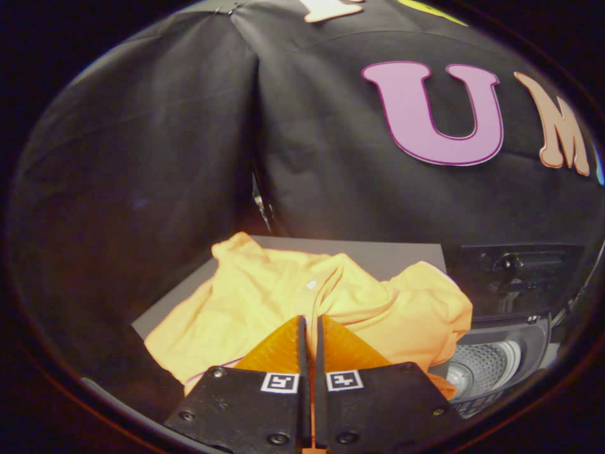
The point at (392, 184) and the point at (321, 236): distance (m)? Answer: About 0.281 m.
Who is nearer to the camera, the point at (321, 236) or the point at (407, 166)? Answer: The point at (407, 166) is closest.
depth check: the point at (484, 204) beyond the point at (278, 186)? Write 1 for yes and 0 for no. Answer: 0
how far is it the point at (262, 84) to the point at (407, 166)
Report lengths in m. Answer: ~0.467 m
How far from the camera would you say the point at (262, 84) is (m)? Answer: It's 0.440 m away.
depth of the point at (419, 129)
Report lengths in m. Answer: The point at (419, 129) sits about 0.338 m away.
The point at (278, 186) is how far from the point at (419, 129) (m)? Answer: 0.425 m
